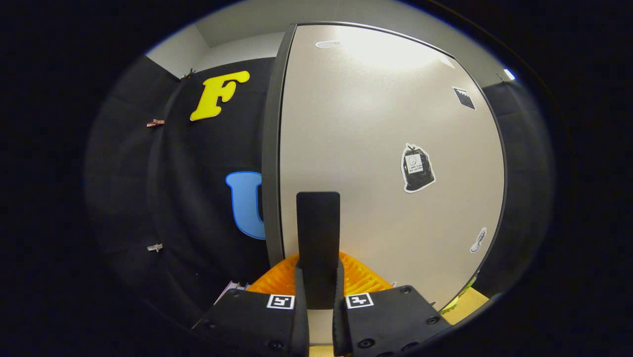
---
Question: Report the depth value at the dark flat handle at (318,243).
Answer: 109 mm

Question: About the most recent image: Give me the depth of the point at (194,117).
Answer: 519 mm

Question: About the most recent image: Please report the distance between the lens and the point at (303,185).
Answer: 149 mm

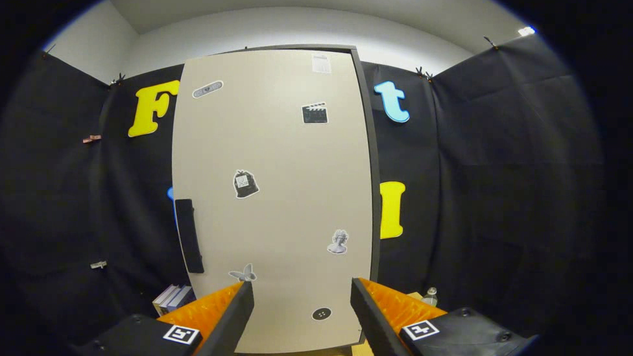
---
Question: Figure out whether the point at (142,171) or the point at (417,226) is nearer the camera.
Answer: the point at (142,171)

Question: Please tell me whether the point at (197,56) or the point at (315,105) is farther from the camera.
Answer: the point at (197,56)

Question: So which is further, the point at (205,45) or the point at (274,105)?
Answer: the point at (205,45)

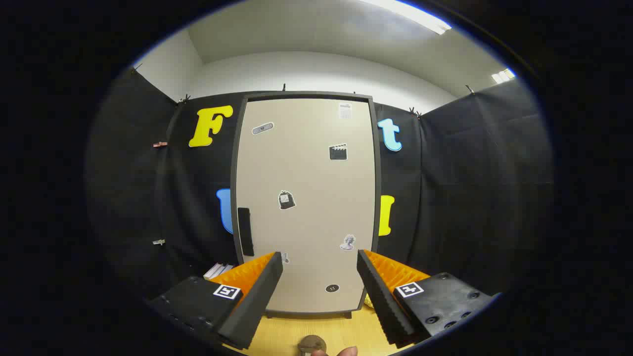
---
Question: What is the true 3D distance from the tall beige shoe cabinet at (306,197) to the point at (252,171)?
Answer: 147 mm

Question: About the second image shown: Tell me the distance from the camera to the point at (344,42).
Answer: 890 mm

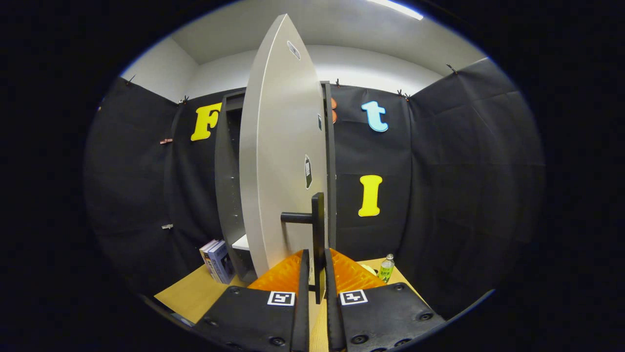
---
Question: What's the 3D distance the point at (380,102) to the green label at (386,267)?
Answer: 1050 mm

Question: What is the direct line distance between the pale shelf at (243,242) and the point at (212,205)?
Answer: 470 mm

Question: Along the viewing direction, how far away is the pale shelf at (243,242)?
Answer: 499 mm

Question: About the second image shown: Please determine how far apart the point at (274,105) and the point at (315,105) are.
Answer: 62 mm

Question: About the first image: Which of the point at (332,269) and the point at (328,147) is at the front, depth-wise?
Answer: the point at (332,269)

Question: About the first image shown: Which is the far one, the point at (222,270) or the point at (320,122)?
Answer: the point at (222,270)

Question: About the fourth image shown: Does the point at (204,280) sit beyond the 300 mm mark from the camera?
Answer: yes

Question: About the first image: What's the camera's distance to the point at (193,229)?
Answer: 502 mm

